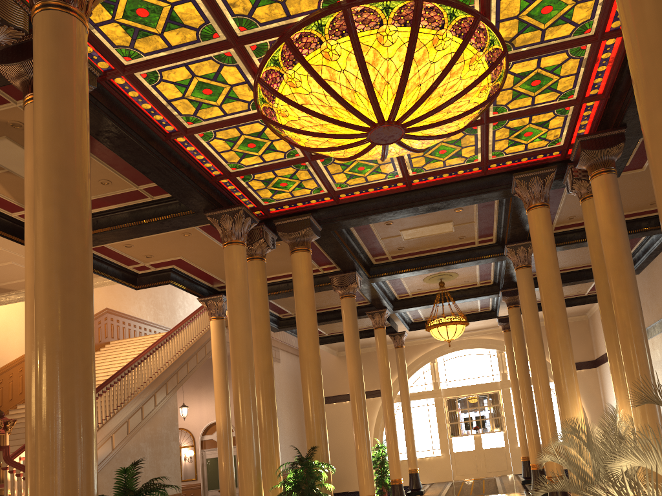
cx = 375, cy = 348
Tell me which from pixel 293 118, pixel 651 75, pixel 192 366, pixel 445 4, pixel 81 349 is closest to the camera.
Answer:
pixel 651 75

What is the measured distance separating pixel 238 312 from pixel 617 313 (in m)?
5.46

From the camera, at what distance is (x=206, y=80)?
6202mm

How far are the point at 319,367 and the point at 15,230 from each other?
5369mm

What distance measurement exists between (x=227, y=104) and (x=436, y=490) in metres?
16.8

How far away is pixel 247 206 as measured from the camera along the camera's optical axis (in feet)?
31.0

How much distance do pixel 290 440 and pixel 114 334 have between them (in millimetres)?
8187

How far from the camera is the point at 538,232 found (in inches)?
344

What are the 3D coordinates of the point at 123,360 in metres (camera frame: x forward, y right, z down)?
(16.38, -7.34, 0.37)

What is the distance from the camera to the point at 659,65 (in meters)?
3.12

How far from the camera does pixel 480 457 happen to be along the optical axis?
24.1 m

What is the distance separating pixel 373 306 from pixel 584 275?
20.3 ft

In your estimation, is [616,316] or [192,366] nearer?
[616,316]

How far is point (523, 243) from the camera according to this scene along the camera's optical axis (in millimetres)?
12033

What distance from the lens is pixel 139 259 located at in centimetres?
1129

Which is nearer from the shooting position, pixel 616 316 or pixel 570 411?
pixel 616 316

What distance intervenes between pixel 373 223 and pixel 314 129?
353 centimetres

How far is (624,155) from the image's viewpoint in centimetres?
860

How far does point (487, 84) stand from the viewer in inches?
254

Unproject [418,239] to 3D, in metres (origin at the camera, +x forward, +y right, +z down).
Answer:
(12.07, 0.90, -2.34)

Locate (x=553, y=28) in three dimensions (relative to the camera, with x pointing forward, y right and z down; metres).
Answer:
(6.05, 1.87, -3.44)

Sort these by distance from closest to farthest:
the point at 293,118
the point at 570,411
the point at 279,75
the point at 279,75 → the point at 293,118 → the point at 570,411

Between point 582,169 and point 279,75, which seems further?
point 582,169
